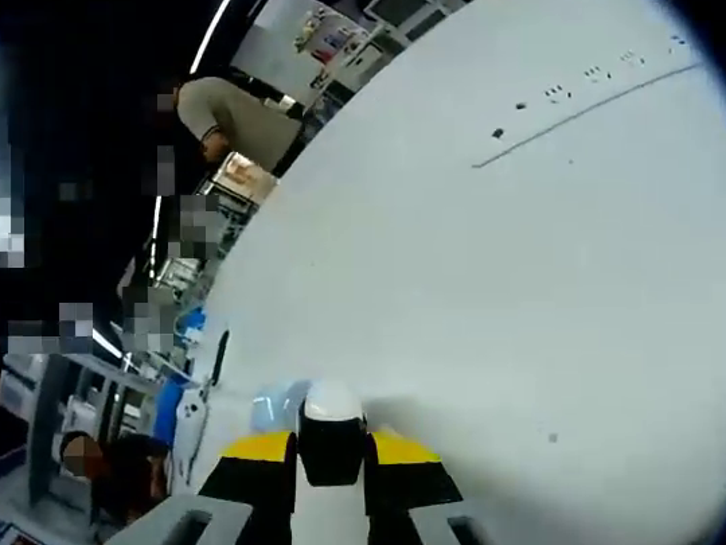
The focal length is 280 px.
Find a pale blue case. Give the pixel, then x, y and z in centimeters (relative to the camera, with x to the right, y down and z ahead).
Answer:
(268, 404), at (-8.1, 11.4, 21.8)

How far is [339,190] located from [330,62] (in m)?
3.398

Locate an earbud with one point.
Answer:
(331, 416)

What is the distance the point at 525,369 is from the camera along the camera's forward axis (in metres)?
0.101

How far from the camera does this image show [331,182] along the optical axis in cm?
42.8

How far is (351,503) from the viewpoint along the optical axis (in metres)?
0.126

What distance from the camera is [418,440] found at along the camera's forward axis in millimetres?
122

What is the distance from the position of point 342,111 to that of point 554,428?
0.800m

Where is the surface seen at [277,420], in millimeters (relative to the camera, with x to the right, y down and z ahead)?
(-70, 124, 208)

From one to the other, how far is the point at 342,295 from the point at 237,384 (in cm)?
25.2

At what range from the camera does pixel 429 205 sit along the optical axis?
0.207m

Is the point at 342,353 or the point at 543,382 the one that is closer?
the point at 543,382

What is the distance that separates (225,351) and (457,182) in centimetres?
51.1

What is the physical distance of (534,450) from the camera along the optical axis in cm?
7.9

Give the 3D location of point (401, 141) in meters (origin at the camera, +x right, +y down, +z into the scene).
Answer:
(0.046, -0.149, 0.298)

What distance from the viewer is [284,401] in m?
0.213

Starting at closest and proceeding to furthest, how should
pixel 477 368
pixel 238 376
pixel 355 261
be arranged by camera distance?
pixel 477 368 < pixel 355 261 < pixel 238 376

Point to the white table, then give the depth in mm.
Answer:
(520, 295), 119 mm

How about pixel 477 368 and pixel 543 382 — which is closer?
pixel 543 382

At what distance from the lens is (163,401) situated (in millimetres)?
808
